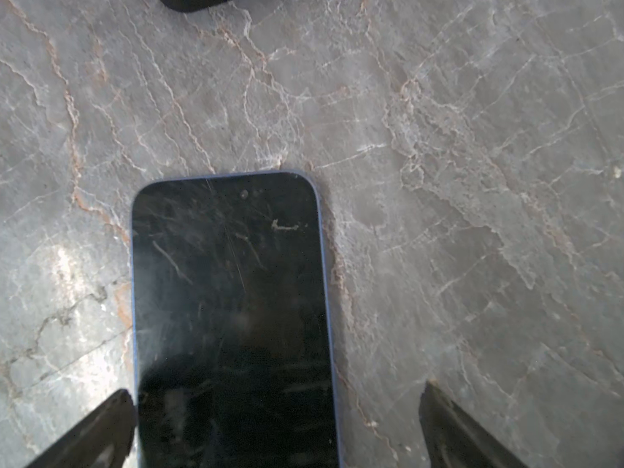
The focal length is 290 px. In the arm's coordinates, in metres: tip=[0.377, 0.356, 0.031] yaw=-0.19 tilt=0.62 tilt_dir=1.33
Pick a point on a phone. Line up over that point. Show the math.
Phone: at (237, 420)
Going straight down, the gripper lands at: (270, 397)
Error right in the picture ≈ -0.012 m
Error up in the picture ≈ -0.007 m
Picture right, in the arm's axes = (cos(yaw), sin(yaw)) = (cos(-0.19), sin(-0.19)) = (0.982, -0.189)
Picture up, in the arm's axes = (-sin(yaw), cos(yaw)) = (0.189, 0.982)
Move = error right · picture right + error up · picture up = -0.012 · (0.982, -0.189) + (-0.007) · (0.189, 0.982) = (-0.013, -0.005) m
Target = tip + move = (0.377, 0.356) + (-0.013, -0.005) = (0.364, 0.351) m
Length of the move = √((-0.013)² + (-0.005)²) = 0.014 m
Lined up before moving (within 0.02 m)? 0.014 < 0.02, so yes
